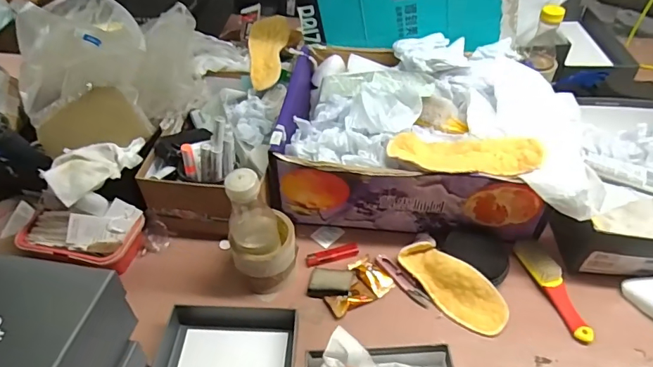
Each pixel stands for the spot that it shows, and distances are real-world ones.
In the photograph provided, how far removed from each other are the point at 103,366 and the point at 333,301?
289 mm

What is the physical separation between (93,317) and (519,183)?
513mm

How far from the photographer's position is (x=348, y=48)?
33.33 inches

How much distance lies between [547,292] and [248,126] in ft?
1.689

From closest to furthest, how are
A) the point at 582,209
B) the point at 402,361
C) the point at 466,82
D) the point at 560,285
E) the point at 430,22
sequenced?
the point at 402,361 < the point at 582,209 < the point at 560,285 < the point at 466,82 < the point at 430,22

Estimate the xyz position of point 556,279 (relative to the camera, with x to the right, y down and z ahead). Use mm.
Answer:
(318, 133, 646)

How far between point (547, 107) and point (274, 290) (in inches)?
18.12

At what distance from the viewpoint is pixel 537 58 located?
90.9 centimetres

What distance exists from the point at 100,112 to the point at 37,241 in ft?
0.683

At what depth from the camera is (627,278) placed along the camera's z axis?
647 mm

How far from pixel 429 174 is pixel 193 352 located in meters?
0.385

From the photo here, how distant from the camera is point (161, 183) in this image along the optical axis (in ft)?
2.280

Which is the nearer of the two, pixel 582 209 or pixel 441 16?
pixel 582 209

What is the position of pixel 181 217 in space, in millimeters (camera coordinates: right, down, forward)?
(-222, 52, 716)

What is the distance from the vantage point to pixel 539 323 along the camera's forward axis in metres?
0.616

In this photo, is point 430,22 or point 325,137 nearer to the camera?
point 325,137

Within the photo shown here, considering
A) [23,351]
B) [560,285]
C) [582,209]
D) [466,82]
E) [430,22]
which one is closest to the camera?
[23,351]

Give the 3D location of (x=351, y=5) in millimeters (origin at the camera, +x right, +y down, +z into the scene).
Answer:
(43, -303, 800)

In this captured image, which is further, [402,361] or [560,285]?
[560,285]

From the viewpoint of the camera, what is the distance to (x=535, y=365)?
58.4cm

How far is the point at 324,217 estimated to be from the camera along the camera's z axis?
72.1 cm

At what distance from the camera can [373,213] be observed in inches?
27.52

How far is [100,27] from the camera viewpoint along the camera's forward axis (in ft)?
2.326
